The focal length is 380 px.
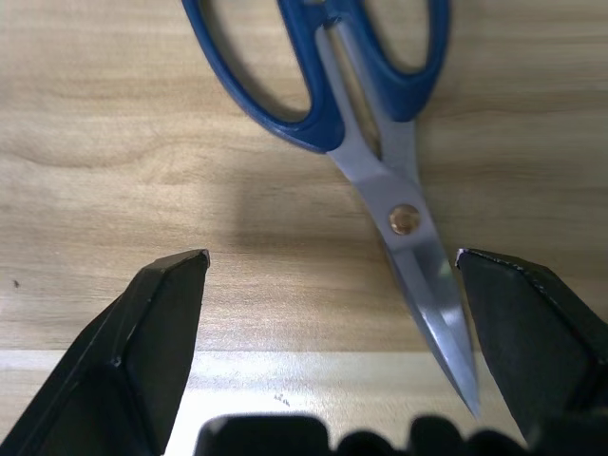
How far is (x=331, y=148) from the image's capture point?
0.411 feet

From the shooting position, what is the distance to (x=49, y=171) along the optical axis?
0.133 m

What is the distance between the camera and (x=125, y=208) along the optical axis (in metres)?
0.133

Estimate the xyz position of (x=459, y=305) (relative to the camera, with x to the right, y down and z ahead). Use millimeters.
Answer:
(51, 25, 124)

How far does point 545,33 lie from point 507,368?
0.113 metres

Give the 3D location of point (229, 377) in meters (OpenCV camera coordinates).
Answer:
(-0.027, 0.054, 0.135)

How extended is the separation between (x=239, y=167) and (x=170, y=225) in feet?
0.105

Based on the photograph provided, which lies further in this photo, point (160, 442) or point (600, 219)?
point (600, 219)

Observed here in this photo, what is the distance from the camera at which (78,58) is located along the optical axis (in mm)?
131

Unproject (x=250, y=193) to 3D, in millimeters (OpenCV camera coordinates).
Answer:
(-19, -13, 131)

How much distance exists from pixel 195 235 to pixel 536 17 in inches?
5.45

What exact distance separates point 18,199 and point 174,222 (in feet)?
0.190

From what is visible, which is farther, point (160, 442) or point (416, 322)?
point (416, 322)

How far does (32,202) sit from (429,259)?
0.464ft

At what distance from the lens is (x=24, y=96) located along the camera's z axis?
0.132m

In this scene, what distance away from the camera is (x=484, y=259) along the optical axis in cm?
9.2

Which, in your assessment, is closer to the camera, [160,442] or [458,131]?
[160,442]

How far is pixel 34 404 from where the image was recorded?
0.186 ft

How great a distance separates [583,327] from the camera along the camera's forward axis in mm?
65

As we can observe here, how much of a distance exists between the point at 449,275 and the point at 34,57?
0.537 ft

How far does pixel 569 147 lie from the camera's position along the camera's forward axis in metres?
0.126
